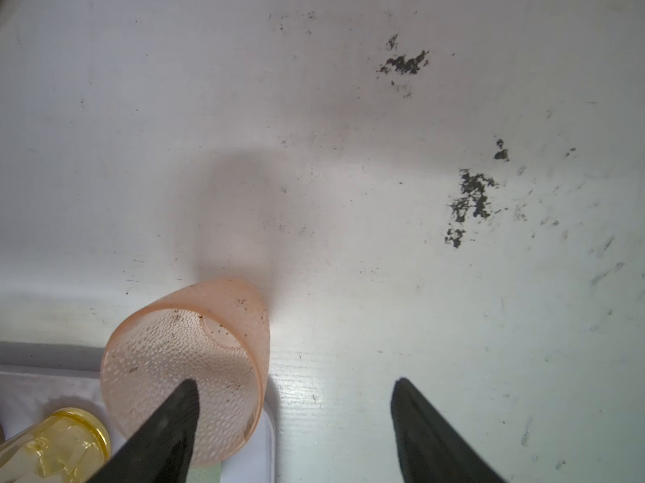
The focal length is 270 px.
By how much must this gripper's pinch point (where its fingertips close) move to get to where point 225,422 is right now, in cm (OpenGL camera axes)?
(-4.0, -3.5, -3.7)

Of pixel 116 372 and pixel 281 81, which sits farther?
pixel 281 81

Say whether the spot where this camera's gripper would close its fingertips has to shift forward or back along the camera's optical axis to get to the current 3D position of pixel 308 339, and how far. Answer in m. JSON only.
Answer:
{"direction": "forward", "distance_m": 0.100}

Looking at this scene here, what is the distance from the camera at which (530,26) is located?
17.3cm

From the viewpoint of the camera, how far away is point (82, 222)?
177mm

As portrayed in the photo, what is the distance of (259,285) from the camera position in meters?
0.189

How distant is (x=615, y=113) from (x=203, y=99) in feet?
0.836

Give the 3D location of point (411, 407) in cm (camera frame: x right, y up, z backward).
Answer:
(2.6, -4.6, -8.5)

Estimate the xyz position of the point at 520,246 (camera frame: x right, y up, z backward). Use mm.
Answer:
(128, -3, -192)

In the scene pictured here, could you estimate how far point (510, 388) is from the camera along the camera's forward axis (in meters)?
0.206

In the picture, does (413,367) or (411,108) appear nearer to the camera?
(411,108)

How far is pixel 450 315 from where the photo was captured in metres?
0.197

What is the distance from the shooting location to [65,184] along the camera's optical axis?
173 millimetres

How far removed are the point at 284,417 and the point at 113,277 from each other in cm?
16.1

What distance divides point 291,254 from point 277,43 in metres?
0.126

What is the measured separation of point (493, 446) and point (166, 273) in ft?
0.867

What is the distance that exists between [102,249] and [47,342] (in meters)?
0.087

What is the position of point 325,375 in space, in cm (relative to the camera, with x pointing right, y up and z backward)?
(0.1, -9.1, -20.0)

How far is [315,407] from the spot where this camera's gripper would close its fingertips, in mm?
126

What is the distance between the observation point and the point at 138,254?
7.17 inches

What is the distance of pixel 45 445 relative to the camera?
0.539ft

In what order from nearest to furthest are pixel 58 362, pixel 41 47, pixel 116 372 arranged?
pixel 116 372 < pixel 41 47 < pixel 58 362

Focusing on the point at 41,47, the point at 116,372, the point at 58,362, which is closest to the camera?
the point at 116,372

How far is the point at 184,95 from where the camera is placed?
169 mm

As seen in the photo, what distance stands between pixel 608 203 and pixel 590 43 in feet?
0.297

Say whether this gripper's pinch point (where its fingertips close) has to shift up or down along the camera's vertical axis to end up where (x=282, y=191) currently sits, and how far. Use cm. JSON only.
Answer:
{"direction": "up", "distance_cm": 8.1}
